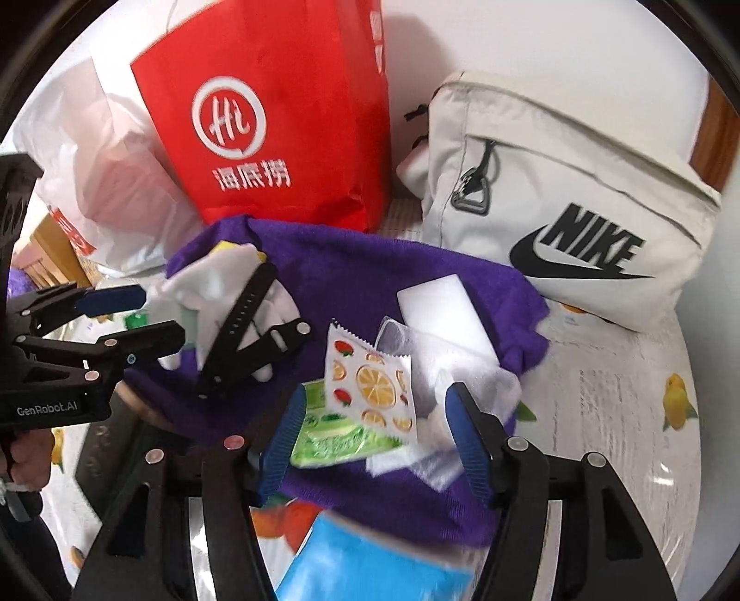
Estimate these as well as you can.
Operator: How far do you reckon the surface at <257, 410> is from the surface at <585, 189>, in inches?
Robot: Best guess: 12.0 in.
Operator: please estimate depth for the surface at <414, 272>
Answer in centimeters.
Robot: It's roughly 24.3 cm from the lens.
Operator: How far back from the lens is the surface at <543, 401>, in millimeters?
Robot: Roughly 187 mm.
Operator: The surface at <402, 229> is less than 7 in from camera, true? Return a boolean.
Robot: false
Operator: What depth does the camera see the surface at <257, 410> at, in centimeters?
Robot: Its depth is about 19.8 cm.
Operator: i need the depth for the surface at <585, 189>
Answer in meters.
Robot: About 0.158 m.
